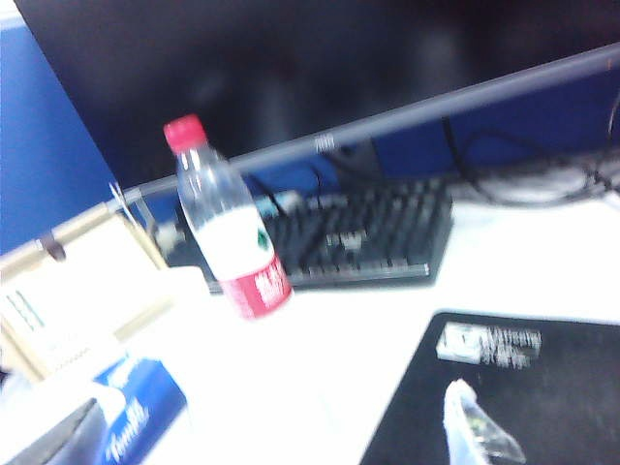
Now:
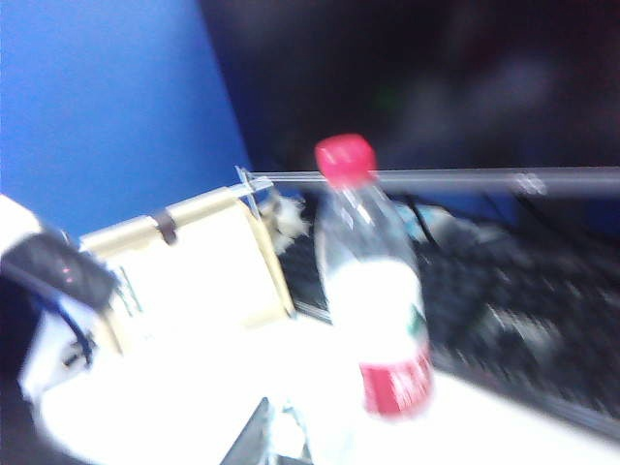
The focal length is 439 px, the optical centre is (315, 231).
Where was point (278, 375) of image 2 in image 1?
[180, 338]
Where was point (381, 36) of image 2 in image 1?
[198, 59]
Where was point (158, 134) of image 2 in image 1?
[24, 185]
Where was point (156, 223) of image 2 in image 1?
[44, 244]
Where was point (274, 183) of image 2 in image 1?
[144, 196]
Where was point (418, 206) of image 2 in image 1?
[273, 196]
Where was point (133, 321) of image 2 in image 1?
[36, 335]
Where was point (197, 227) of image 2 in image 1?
[81, 241]
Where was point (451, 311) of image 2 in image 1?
[299, 246]
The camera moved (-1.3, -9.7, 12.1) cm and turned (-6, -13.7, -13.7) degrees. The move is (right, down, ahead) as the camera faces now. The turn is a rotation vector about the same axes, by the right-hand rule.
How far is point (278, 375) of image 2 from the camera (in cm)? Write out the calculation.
Match in image 1: (180, 338)
Lens distortion: small
Without the rotation = (180, 338) rotated by (6, 13.7, 13.7) degrees = (275, 266)
Disparity in y = 266 − 375 = -109 px
Pixels from centre = 266 − 231 = 35 px
Depth = (focal length × move down − pixels from centre × move ahead) ÷ disparity = (439 × (-9.7) − 35 × 12.1) ÷ (-109) = (-4258.3 − 423.5) ÷ (-109) = -4681.8 ÷ (-109) = 43.0 cm
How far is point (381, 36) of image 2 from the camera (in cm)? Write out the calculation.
Match in image 1: (198, 59)
Lens distortion: small
Without the rotation = (198, 59) rotated by (6, 13.7, 13.7) degrees = (352, -3)
Disparity in y = -3 − 36 = -39 px
Pixels from centre = -3 − 231 = -234 px
Depth = (focal length × move down − pixels from centre × move ahead) ÷ disparity = (439 × (-9.7) − (-234) × 12.1) ÷ (-39) = (-4258.3 − (-2831.4)) ÷ (-39) = -1426.9 ÷ (-39) = 36.6 cm
